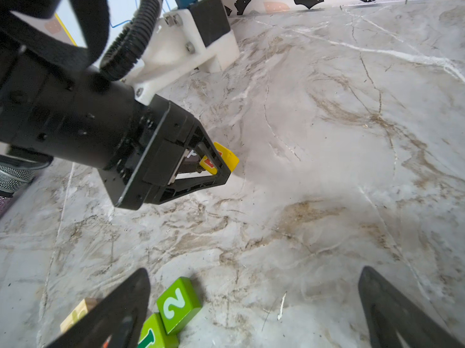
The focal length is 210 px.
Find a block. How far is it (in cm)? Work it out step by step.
Pixel: (178, 302)
Edge pixels: (164, 292), (191, 319)
Apparent span = √((191 − 164)² + (319 − 292)²) = 38 px
Physical span ≈ 3.3 cm
Depth = focal length × physical span ÷ apparent span = 210 × 3.3 ÷ 38 = 18.2 cm
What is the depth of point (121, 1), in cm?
36.0
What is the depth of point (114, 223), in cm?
27.5
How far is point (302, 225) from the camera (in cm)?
19.9
